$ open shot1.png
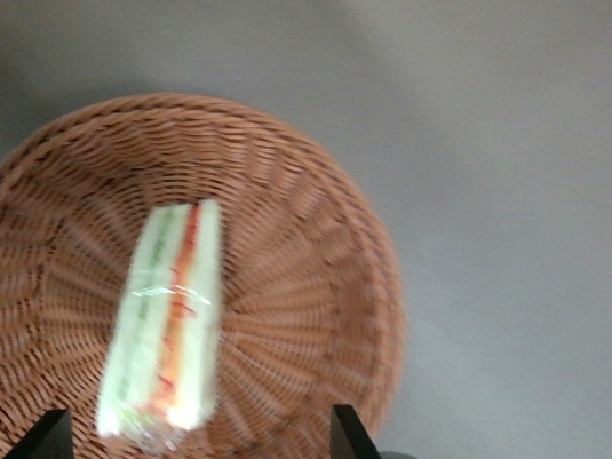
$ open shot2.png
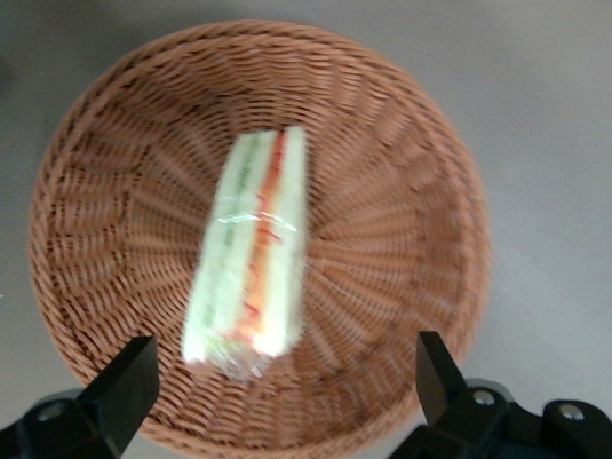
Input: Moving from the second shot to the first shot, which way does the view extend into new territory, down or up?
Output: up
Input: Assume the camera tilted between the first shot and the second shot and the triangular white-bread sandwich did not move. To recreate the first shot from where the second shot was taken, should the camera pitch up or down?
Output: up
